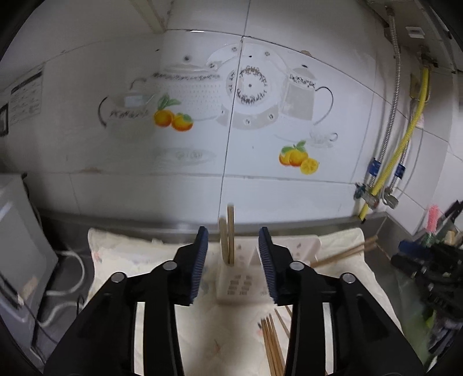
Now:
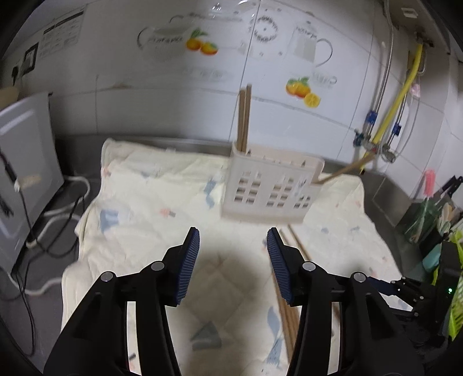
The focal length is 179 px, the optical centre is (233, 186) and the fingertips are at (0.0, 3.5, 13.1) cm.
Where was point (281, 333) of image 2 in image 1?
out of view
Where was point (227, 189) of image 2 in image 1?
[218, 286]
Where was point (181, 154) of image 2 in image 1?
[167, 245]
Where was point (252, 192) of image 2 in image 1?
[244, 286]
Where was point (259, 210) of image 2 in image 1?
[253, 297]
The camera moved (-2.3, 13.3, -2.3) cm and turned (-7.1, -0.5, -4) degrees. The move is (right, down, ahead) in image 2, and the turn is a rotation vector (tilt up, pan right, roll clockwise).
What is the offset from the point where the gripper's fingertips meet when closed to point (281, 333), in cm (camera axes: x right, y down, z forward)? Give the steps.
Match in image 1: out of view, so can't triangulate
Estimated depth ~ 18.1 cm
Right of the camera ~ 6.8 cm
Down from the camera ~ 20.7 cm
Offset = (right, down, depth) - fingertips = (6.8, 20.7, 18.1) - (0.0, 3.5, 13.1) = (6.8, 17.2, 5.0) cm
Between the fingers? no
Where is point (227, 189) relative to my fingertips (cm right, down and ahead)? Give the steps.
Match in image 1: (218, 286)
Lens distortion: too large to triangulate
Estimated depth ~ 32.1 cm
Right of the camera = (x - centre x) * depth / focal length = (227 - 233) * 32.1 / 179 = -1.1 cm
Down from the camera = (y - centre y) * depth / focal length = (189 - 186) * 32.1 / 179 = 0.5 cm
Offset = (right, down, depth) - fingertips = (-1.1, 0.5, 32.1) - (0.0, 3.5, 13.1) = (-1.1, -3.0, 19.0) cm
Between the fingers? no
